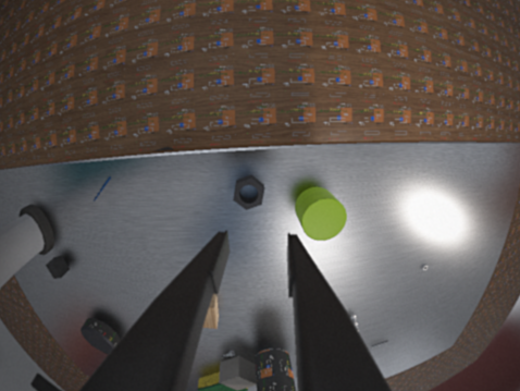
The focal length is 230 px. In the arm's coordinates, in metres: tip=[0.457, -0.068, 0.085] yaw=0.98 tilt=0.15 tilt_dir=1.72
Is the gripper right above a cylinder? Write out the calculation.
Cylinder: at (320, 214)
Going straight down, the gripper lands at: (254, 175)
Error right in the picture ≈ 0.067 m
Error up in the picture ≈ -0.032 m
Picture right, in the arm's axes = (cos(yaw), sin(yaw)) = (cos(0.98), sin(0.98)) = (0.557, 0.830)
Picture up, in the arm's axes = (-sin(yaw), cos(yaw)) = (-0.830, 0.557)
Move = error right × picture right + error up × picture up = 0.067 × (0.557, 0.830) + (-0.032) × (-0.830, 0.557) = (0.064, 0.038) m
New position = tip + move = (0.457, -0.068) + (0.064, 0.038) = (0.521, -0.030) m
Distance to move = √(0.064² + 0.038²) = 0.074 m
Lined up (within 0.02 m)? 0.074 ≥ 0.02, so no
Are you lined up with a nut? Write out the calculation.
Nut: at (245, 200)
Going straight down, the gripper lands at: (254, 175)
Error right in the picture ≈ -0.011 m
Error up in the picture ≈ -0.027 m
Picture right, in the arm's axes = (cos(yaw), sin(yaw)) = (cos(0.98), sin(0.98)) = (0.557, 0.830)
Picture up, in the arm's axes = (-sin(yaw), cos(yaw)) = (-0.830, 0.557)
Move = error right × picture right + error up × picture up = -0.011 × (0.557, 0.830) + (-0.027) × (-0.830, 0.557) = (0.016, -0.024) m
New position = tip + move = (0.457, -0.068) + (0.016, -0.024) = (0.473, -0.092) m
Distance to move = √(0.016² + (-0.024)²) = 0.029 m
Lined up (within 0.02 m)? 0.029 ≥ 0.02, so no
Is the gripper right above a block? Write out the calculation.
Block: at (58, 267)
Going straight down, the gripper lands at: (254, 175)
Error right in the picture ≈ -0.342 m
Error up in the picture ≈ -0.157 m
Picture right, in the arm's axes = (cos(yaw), sin(yaw)) = (cos(0.98), sin(0.98)) = (0.557, 0.830)
Picture up, in the arm's axes = (-sin(yaw), cos(yaw)) = (-0.830, 0.557)
Move = error right × picture right + error up × picture up = -0.342 × (0.557, 0.830) + (-0.157) × (-0.830, 0.557) = (-0.060, -0.371) m
New position = tip + move = (0.457, -0.068) + (-0.060, -0.371) = (0.397, -0.439) m
Distance to move = √((-0.060)² + (-0.371)²) = 0.376 m
Lined up (within 0.02 m)? 0.376 ≥ 0.02, so no
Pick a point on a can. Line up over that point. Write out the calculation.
Can: at (275, 382)
Going straight down, the gripper lands at: (254, 175)
Error right in the picture ≈ 0.021 m
Error up in the picture ≈ -0.323 m
Picture right, in the arm's axes = (cos(yaw), sin(yaw)) = (cos(0.98), sin(0.98)) = (0.557, 0.830)
Picture up, in the arm's axes = (-sin(yaw), cos(yaw)) = (-0.830, 0.557)
Move = error right × picture right + error up × picture up = 0.021 × (0.557, 0.830) + (-0.323) × (-0.830, 0.557) = (0.280, -0.162) m
New position = tip + move = (0.457, -0.068) + (0.280, -0.162) = (0.737, -0.230) m
Distance to move = √(0.280² + (-0.162)²) = 0.323 m
Lined up before the move (within 0.02 m)? 0.323 ≥ 0.02, so no
